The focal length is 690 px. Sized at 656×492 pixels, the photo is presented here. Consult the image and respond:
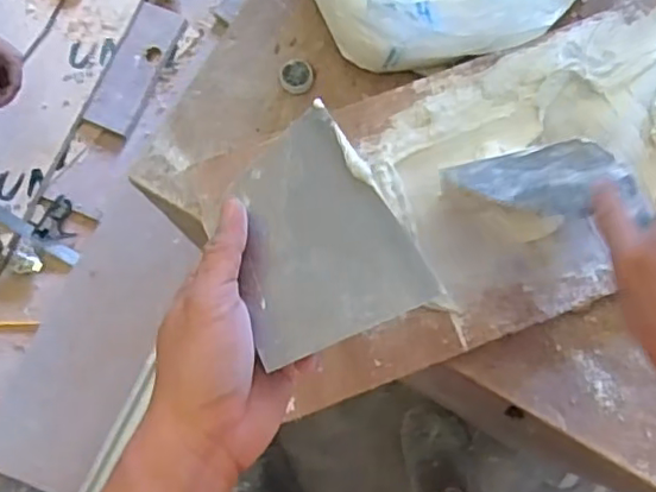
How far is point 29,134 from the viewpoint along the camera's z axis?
4.666 ft

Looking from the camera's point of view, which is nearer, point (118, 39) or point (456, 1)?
point (456, 1)

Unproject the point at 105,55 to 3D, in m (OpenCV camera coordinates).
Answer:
(-0.468, -0.401, 1.447)

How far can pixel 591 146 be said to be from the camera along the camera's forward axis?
57.3 centimetres

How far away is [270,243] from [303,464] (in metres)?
1.10

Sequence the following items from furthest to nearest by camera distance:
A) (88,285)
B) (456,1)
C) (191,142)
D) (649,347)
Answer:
1. (88,285)
2. (191,142)
3. (456,1)
4. (649,347)

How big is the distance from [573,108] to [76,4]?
1.21 m

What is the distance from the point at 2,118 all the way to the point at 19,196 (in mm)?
164

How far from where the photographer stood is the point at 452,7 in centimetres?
46.1

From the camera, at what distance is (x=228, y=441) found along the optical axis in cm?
35.6

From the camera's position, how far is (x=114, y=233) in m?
1.36

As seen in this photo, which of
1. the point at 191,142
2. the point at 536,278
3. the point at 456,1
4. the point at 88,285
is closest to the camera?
the point at 456,1

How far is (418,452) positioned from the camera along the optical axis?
4.348 feet

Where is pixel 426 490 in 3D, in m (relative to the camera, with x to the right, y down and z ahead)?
(0.184, 0.458, 1.298)

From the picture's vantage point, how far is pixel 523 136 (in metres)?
0.58

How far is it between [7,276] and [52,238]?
0.380 feet

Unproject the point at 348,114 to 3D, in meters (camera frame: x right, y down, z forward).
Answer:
(0.018, -0.115, 0.603)

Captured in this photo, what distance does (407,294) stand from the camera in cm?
33.7

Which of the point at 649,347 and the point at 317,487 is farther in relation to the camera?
the point at 317,487

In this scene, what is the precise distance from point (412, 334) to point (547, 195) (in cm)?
15.6

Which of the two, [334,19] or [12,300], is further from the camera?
[12,300]

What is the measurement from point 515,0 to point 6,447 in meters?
1.30

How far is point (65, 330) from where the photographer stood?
1374 mm
